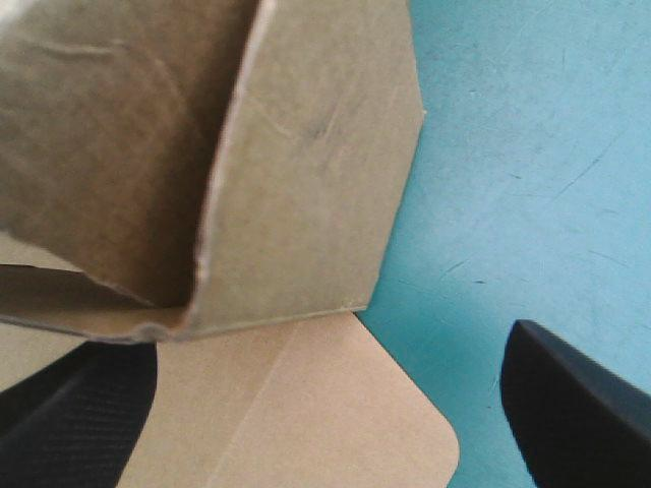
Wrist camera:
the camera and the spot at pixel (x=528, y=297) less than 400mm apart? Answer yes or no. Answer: Yes.
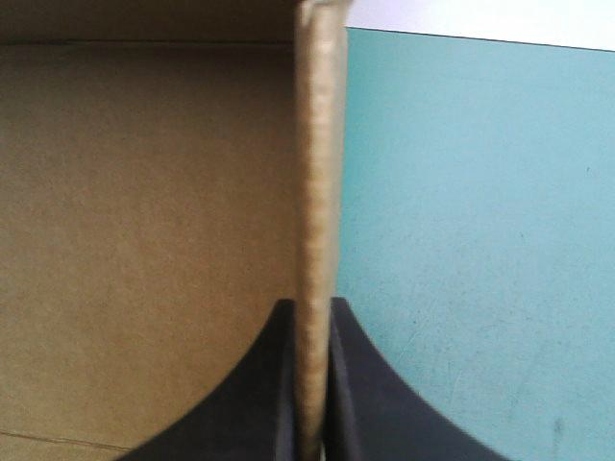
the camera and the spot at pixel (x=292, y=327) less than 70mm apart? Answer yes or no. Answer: No.
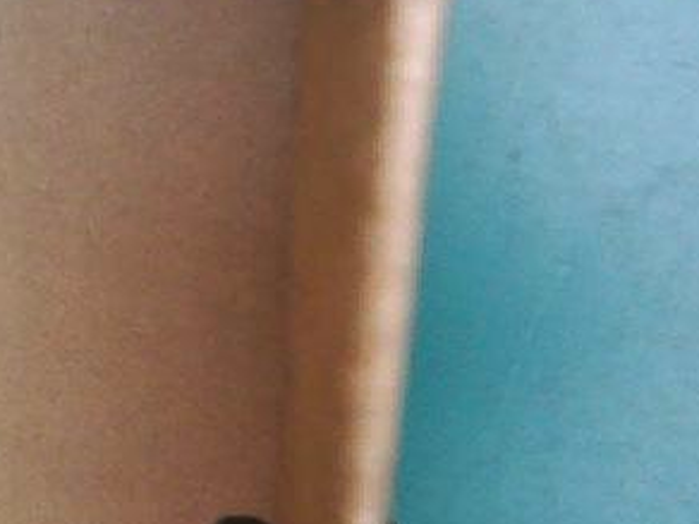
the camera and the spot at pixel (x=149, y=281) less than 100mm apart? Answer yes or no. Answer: No.
